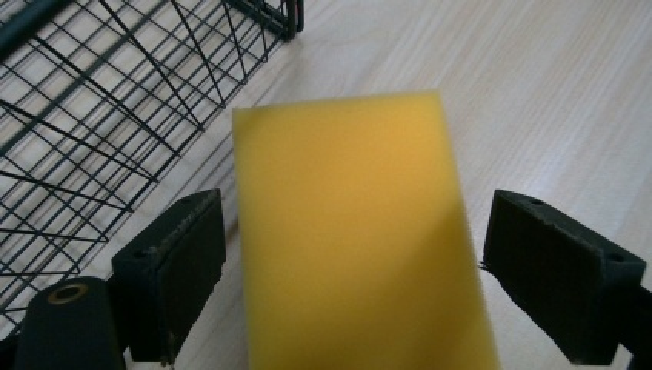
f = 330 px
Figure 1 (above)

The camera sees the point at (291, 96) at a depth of 5.5 in.
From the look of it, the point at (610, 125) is 5.7 in from the camera.
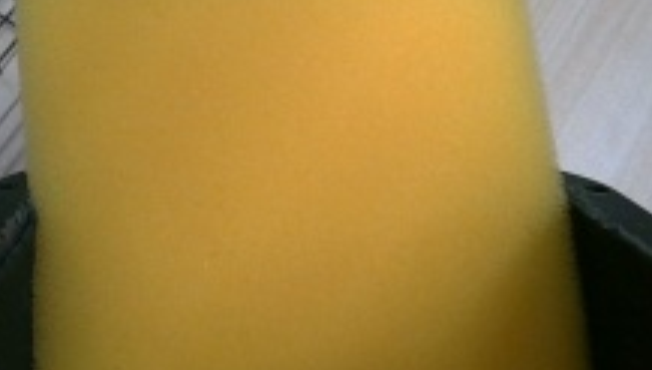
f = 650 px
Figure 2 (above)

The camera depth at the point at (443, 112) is 3.5 in.
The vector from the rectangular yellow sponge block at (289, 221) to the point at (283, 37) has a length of 1.0 in.
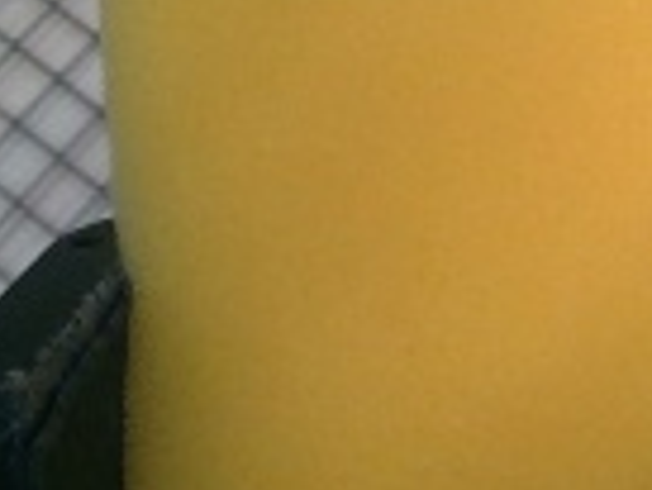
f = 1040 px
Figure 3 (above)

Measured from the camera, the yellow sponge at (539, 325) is 3.2 in away.
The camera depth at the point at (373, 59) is 3.4 in.
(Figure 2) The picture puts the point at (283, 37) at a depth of 3.4 in.
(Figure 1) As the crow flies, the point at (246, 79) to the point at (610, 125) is 6.3 in.
